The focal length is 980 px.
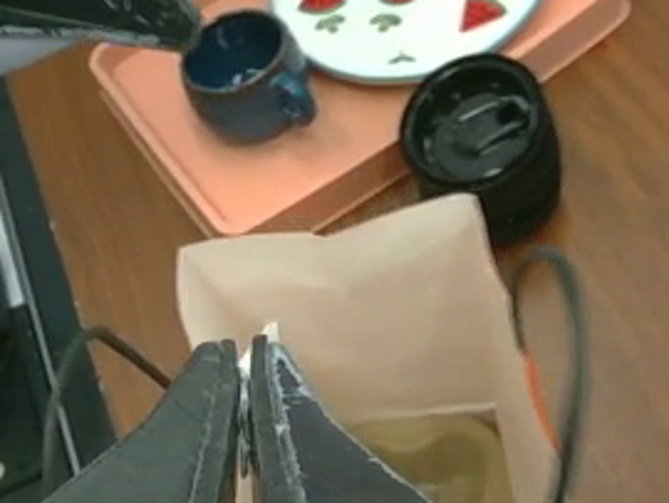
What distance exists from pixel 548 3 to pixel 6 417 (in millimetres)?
469

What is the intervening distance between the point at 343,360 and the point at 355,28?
0.36 metres

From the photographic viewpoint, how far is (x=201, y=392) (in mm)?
118

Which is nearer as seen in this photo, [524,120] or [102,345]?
[524,120]

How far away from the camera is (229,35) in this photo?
2.215ft

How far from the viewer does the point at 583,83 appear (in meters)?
0.69

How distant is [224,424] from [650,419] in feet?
1.65

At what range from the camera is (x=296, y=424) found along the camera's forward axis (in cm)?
11.1

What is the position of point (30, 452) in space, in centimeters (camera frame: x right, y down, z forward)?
(-19.6, 13.0, 61.6)

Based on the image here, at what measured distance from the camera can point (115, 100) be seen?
2.362 feet

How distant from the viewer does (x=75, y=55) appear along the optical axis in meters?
0.80

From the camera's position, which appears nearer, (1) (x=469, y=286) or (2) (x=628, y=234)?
(1) (x=469, y=286)

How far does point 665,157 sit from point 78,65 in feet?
1.51

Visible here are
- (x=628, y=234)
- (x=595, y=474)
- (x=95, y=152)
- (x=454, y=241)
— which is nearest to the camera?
(x=454, y=241)

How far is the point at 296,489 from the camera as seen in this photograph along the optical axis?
8.9 cm

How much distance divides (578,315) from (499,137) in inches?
4.57

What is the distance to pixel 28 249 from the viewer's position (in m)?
0.71

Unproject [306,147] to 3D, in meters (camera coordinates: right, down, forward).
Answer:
(-0.021, -0.073, 0.684)

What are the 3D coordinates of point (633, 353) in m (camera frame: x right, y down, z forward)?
(0.174, 0.060, 0.589)

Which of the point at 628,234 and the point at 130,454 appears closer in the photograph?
the point at 130,454

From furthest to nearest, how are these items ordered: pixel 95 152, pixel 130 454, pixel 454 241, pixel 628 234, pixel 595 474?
pixel 95 152 > pixel 628 234 > pixel 595 474 > pixel 454 241 > pixel 130 454

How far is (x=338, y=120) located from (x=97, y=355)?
0.23 m

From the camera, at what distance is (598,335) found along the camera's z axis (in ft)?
1.96
